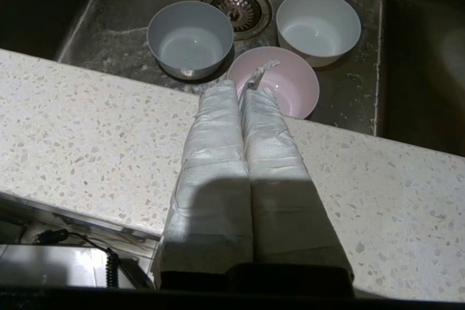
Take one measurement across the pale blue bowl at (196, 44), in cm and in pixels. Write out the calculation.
Physical size ≈ 11.6 cm
Edge pixels: (155, 14), (221, 62)
Size in pixels = √((221 - 155)² + (62 - 14)²) = 82 px
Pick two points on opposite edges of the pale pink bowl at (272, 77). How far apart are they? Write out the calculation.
Physical size ≈ 12.1 cm
Edge pixels: (234, 62), (318, 95)
Size in pixels = √((318 - 234)² + (95 - 62)²) = 90 px
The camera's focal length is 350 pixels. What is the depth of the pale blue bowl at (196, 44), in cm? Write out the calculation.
Depth = focal length · physical size / size in pixels = 350 · 11.6 / 82 = 49.5 cm
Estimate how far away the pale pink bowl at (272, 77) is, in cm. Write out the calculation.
Depth = focal length · physical size / size in pixels = 350 · 12.1 / 90 = 47.1 cm
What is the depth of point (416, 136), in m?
0.389
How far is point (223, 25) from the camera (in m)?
0.510
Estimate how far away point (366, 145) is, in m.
0.229
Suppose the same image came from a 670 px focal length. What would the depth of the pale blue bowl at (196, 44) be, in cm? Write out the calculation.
Depth = focal length · physical size / size in pixels = 670 · 11.6 / 82 = 94.8 cm
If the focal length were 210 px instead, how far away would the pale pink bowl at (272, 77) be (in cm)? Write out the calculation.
Depth = focal length · physical size / size in pixels = 210 · 12.1 / 90 = 28.2 cm
